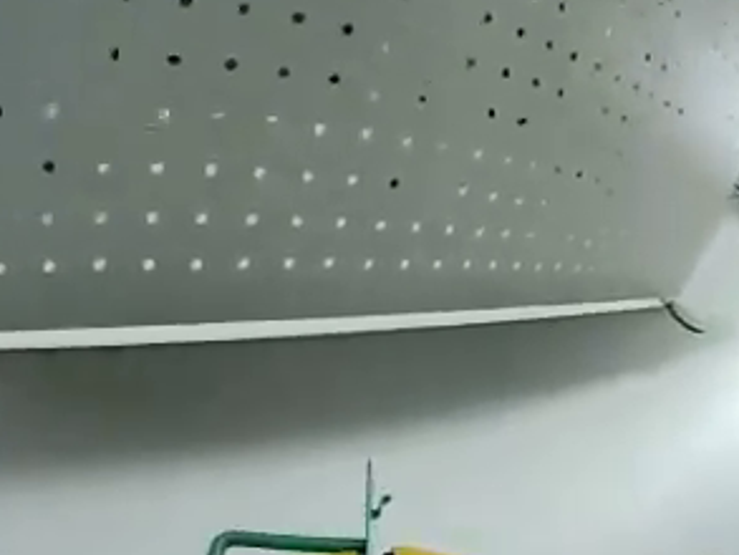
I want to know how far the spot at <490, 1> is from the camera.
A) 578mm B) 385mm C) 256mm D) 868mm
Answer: C)
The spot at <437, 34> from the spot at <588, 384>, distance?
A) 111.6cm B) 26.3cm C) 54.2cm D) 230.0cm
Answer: B)
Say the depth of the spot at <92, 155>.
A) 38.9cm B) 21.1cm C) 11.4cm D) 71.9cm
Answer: B)
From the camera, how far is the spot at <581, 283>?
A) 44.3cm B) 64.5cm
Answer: A)
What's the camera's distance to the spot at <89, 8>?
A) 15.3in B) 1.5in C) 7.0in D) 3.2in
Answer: C)
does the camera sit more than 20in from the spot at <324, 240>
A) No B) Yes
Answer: A)
